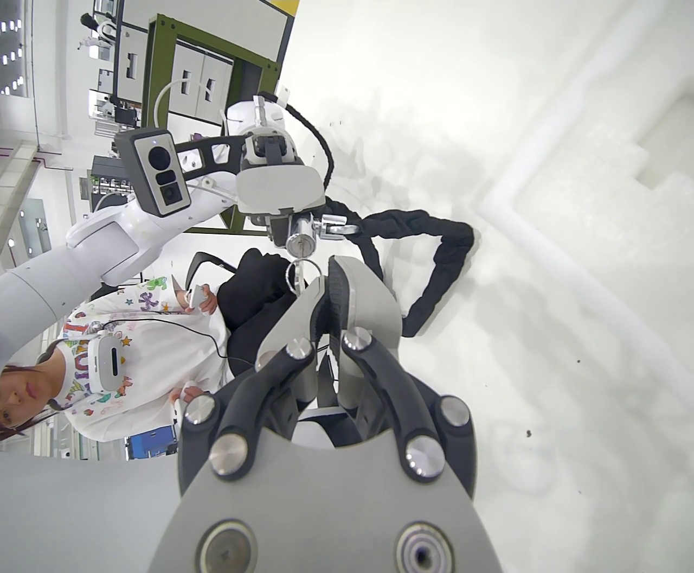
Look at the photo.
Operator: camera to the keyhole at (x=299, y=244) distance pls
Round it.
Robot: around 0.16 meters
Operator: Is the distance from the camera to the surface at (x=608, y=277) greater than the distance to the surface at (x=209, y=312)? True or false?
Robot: false
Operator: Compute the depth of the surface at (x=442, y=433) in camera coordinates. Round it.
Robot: around 0.07 meters
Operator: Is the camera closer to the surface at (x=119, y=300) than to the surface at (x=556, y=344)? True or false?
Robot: false
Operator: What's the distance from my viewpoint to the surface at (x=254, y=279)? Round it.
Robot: around 0.83 meters
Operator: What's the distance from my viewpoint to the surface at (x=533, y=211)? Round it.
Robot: around 0.17 meters
